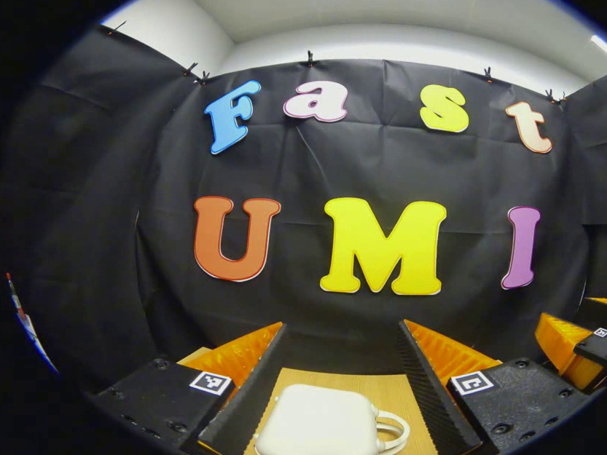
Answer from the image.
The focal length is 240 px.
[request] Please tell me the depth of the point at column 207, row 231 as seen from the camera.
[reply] 0.686 metres
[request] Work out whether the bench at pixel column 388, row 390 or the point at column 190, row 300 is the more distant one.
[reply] the point at column 190, row 300
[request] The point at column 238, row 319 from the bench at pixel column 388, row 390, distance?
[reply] 0.511 metres
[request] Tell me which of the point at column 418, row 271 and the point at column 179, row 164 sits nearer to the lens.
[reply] the point at column 418, row 271
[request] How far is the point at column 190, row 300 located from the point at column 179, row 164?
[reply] 0.530 metres
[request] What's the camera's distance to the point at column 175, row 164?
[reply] 0.738 metres
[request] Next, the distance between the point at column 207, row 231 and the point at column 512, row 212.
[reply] 0.960 metres
